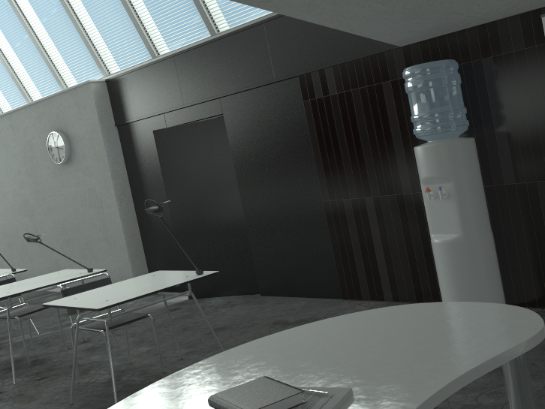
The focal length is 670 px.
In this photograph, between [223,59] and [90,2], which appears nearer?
[223,59]

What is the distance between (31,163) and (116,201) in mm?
2015

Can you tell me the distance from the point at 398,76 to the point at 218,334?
248 cm

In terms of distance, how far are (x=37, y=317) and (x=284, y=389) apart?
655cm

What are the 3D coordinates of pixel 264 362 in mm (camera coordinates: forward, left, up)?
(1959, 22, -460)

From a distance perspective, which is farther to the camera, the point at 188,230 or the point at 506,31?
the point at 188,230

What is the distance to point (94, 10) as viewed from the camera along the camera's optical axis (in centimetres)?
731

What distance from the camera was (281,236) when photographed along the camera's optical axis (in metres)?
6.23

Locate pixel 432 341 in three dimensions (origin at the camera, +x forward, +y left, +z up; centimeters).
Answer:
(188, -45, -39)

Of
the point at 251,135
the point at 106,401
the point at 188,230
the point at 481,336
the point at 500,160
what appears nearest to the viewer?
the point at 481,336

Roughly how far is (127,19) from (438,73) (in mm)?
3893

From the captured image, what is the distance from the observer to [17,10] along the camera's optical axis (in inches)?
319

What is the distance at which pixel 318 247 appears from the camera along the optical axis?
593cm

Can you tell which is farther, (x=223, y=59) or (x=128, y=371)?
(x=223, y=59)

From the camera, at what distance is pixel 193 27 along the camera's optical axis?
6.49 m

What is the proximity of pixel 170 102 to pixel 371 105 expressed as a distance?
2.60 m

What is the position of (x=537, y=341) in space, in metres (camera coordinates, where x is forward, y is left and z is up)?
(1.78, -0.72, -0.37)

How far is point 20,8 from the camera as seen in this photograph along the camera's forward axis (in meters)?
8.12

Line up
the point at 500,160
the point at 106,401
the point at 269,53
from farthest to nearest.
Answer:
the point at 269,53, the point at 500,160, the point at 106,401

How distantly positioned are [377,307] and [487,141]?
1.64m

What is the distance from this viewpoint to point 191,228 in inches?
272

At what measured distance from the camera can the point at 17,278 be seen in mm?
10090

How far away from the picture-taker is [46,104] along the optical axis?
845 centimetres
